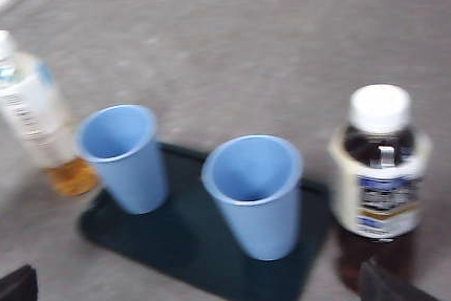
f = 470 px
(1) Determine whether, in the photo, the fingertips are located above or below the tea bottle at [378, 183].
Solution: Below.
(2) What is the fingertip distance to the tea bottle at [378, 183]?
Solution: About 22.5 centimetres.
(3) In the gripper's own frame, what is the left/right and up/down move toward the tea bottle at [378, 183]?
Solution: Right 11.9 centimetres; down 5.2 centimetres.
